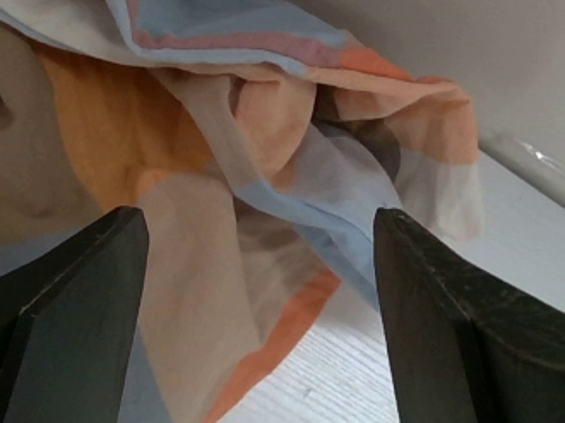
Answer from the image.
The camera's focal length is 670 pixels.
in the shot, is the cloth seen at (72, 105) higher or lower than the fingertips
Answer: higher
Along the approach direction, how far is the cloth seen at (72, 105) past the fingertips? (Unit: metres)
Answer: 0.093
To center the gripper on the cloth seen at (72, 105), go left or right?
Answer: left
